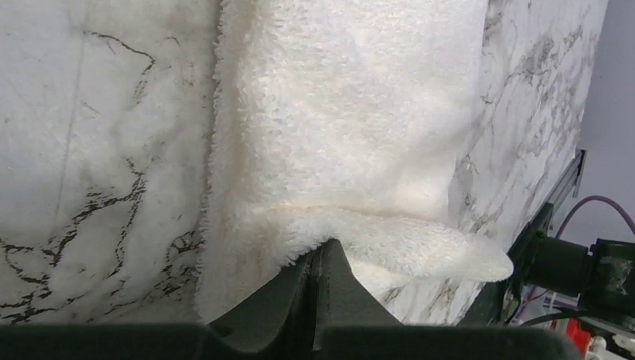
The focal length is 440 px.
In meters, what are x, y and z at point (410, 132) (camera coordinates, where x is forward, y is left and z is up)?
(0.158, -0.034, 0.017)

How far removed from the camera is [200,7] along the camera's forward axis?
106mm

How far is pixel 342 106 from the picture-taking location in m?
0.127

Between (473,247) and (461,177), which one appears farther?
(461,177)

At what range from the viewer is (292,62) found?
110 mm

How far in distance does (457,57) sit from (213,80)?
111 millimetres

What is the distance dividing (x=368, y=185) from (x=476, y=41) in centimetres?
9.3

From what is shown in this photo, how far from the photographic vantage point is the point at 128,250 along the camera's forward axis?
10.5cm

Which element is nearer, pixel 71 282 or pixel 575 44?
pixel 71 282

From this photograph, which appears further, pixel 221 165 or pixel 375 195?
pixel 375 195

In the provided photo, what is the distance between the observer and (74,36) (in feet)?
0.283

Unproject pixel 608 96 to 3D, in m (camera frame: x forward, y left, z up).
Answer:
(0.655, -0.452, 0.131)

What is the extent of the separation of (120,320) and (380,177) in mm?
92

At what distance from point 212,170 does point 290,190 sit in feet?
0.070

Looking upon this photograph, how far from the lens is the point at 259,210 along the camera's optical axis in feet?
0.385

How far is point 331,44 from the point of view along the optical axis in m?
0.117

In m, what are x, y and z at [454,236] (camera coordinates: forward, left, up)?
(0.181, -0.058, -0.024)

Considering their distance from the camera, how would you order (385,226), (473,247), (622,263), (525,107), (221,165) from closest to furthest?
(221,165)
(385,226)
(473,247)
(525,107)
(622,263)

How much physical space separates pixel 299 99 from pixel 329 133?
16 mm

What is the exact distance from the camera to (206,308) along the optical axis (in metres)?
0.125

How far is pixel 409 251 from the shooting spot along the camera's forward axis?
0.163 metres

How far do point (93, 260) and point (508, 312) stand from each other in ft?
1.618

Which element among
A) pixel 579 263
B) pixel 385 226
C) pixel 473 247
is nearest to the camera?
pixel 385 226
